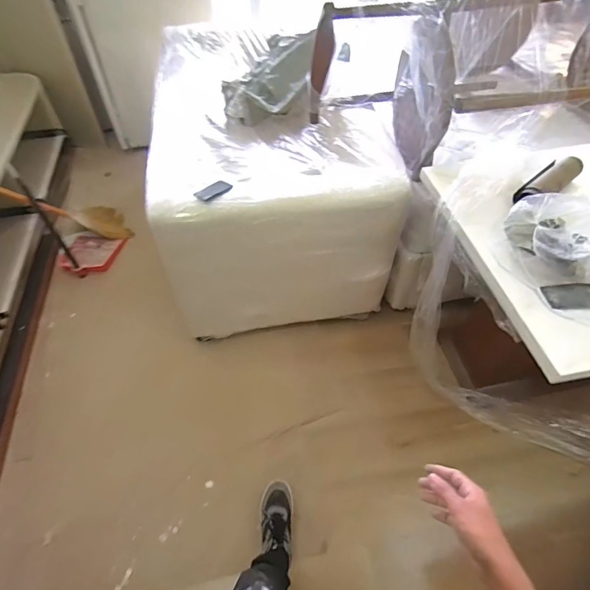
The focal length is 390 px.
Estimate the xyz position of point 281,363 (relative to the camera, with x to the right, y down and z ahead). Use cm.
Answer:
(-6.0, 29.1, 165.6)

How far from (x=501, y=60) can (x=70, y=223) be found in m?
2.539

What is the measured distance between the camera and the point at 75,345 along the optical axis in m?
1.785

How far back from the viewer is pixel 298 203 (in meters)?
1.271

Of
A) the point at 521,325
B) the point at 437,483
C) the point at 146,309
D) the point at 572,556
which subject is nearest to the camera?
the point at 437,483

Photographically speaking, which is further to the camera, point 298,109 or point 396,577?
point 298,109

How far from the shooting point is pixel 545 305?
0.952 m

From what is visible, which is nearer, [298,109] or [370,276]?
[370,276]

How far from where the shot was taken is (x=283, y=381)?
1607 millimetres

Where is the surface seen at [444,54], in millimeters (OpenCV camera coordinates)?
(434, -698, 1135)

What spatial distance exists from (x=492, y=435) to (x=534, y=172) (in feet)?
2.991

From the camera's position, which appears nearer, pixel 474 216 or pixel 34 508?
pixel 474 216

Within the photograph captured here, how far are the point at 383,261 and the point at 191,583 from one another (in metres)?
1.310

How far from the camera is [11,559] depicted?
4.111ft

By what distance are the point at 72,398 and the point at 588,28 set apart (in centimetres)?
265.6

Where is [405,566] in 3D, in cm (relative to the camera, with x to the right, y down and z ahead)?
(36.4, 89.5, 128.2)

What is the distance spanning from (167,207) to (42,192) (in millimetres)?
1743

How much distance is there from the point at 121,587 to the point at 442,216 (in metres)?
1.544

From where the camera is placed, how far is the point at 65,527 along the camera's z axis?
1.326m

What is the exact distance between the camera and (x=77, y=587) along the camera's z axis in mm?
1227

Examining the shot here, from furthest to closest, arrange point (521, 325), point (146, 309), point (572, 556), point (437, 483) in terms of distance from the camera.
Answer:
1. point (146, 309)
2. point (572, 556)
3. point (521, 325)
4. point (437, 483)

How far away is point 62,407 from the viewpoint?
1.587m

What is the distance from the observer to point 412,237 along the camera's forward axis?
1516mm
